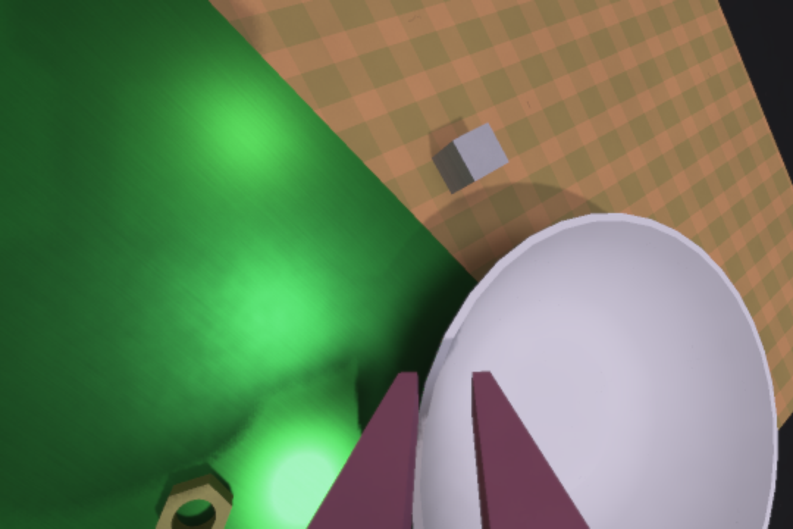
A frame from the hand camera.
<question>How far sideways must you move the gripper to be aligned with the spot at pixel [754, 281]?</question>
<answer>right 202 millimeters</answer>
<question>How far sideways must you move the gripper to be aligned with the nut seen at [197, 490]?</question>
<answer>left 80 millimeters</answer>
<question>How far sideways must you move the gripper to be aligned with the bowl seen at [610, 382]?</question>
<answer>right 84 millimeters</answer>
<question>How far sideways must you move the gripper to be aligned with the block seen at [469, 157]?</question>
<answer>right 11 millimeters</answer>
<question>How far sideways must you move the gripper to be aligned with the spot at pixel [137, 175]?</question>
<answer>left 105 millimeters</answer>
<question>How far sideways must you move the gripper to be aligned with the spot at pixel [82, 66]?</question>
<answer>left 120 millimeters</answer>
